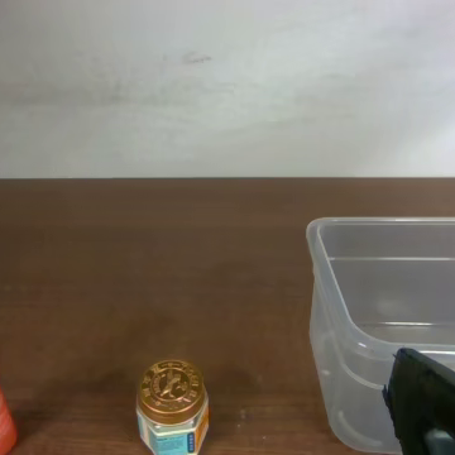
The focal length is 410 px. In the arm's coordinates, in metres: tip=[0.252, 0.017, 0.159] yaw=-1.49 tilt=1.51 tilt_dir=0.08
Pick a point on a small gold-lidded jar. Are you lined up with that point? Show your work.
Small gold-lidded jar: pixel (172, 393)
Spot straight below the gripper: below the picture
Error right in the picture ≈ -0.015 m
Error up in the picture ≈ 0.094 m
Picture right, in the arm's axes = (cos(yaw), sin(yaw)) = (cos(-1.49), sin(-1.49)) = (0.081, -0.997)
Picture up, in the arm's axes = (-sin(yaw), cos(yaw)) = (0.997, 0.081)
Move = error right * picture right + error up * picture up = -0.015 * (0.081, -0.997) + 0.094 * (0.997, 0.081) = (0.093, 0.023) m
New position = tip + move = (0.252, 0.017) + (0.093, 0.023) = (0.345, 0.040) m
Distance to move = sqrt(0.093^2 + 0.023^2) = 0.096 m
Lined up (within 0.02 m)? 0.096 >= 0.02, so no
